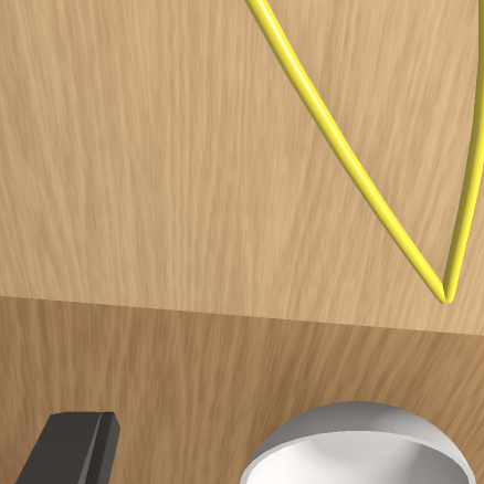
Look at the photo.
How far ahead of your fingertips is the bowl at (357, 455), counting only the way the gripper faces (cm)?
12.5 centimeters
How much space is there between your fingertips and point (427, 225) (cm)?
16.9 centimeters
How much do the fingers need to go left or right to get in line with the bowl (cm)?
right 0.8 centimeters
